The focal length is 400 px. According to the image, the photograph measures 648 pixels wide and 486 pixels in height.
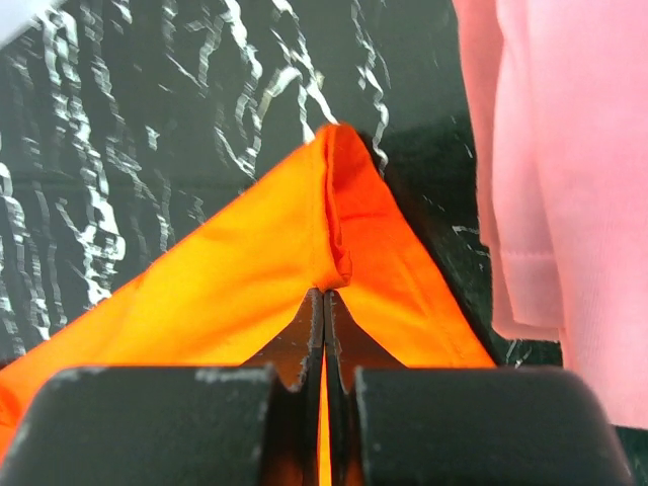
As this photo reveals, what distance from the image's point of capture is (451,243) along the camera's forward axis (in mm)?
206

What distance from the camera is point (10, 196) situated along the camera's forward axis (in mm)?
387

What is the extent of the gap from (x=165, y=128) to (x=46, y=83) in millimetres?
150

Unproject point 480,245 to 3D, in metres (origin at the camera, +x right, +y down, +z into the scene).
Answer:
(0.077, -0.001, 0.200)

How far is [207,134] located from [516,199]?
0.220 metres

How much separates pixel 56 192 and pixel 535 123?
0.393 m

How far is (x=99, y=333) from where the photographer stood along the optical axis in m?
0.338

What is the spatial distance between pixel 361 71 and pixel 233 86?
0.089 m

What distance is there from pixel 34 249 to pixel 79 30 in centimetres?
20.5

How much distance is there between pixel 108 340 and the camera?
33.1cm

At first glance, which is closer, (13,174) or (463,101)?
(463,101)

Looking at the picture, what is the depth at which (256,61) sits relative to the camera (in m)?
0.244

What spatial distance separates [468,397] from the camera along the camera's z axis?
0.108 feet

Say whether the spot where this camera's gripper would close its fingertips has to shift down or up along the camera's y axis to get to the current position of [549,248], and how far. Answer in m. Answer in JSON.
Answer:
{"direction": "up", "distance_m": 0.019}

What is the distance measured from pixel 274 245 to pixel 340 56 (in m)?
0.117

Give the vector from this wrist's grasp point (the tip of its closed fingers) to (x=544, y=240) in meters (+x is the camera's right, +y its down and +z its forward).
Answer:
(0.058, -0.021, -0.046)

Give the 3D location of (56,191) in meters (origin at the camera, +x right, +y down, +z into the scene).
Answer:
(-0.244, -0.050, 0.353)

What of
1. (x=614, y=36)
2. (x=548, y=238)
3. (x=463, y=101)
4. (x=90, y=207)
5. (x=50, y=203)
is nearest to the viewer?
(x=614, y=36)

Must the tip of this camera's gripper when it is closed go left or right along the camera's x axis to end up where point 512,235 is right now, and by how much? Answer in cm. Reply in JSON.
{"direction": "right", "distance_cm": 5.3}

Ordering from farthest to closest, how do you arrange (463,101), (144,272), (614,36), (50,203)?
(50,203)
(144,272)
(463,101)
(614,36)

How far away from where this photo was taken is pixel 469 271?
203 millimetres

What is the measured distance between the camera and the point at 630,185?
83 mm

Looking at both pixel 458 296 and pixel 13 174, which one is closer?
pixel 458 296

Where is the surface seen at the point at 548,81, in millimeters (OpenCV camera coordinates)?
(49, -37, 87)

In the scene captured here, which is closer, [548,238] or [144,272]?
[548,238]

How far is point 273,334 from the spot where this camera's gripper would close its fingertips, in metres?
0.121

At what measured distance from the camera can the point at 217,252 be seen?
26.9cm
